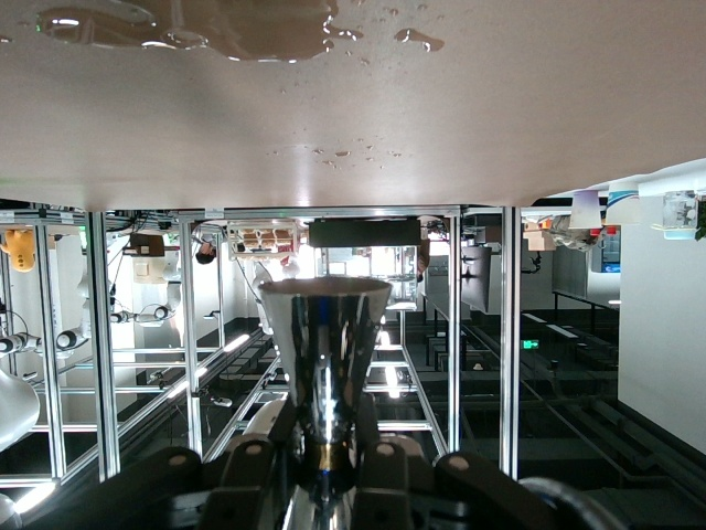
closer to camera: the spot at pixel [282, 165] or the spot at pixel [59, 40]? spot at pixel [59, 40]
Locate a metal cup with one point. [328, 332]
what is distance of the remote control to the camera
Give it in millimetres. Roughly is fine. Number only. No remote control visible
